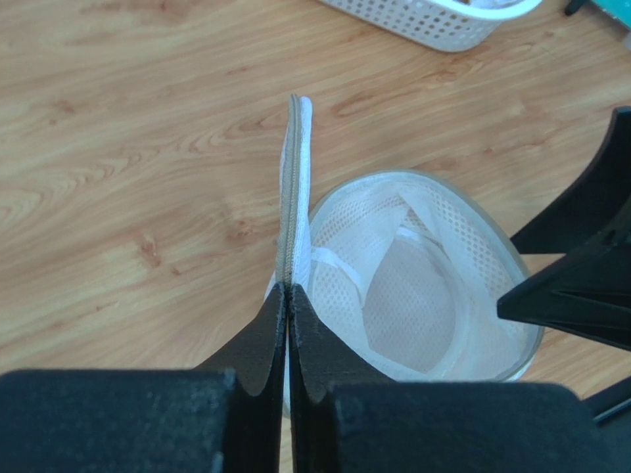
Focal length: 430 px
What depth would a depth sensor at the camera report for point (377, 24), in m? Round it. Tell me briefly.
Maybe 0.49 m.
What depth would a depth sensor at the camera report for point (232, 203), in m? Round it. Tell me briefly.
Maybe 0.42 m.
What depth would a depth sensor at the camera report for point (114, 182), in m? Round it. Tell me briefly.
Maybe 0.41 m.
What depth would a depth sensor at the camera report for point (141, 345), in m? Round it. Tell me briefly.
Maybe 0.37 m.
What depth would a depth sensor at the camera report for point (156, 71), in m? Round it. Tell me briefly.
Maybe 0.45 m.
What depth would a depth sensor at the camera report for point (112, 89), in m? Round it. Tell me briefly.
Maybe 0.44 m.
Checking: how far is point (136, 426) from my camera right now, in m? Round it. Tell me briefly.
I'd estimate 0.03 m.
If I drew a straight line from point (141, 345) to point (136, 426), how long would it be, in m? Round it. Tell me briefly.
Roughly 0.38 m.
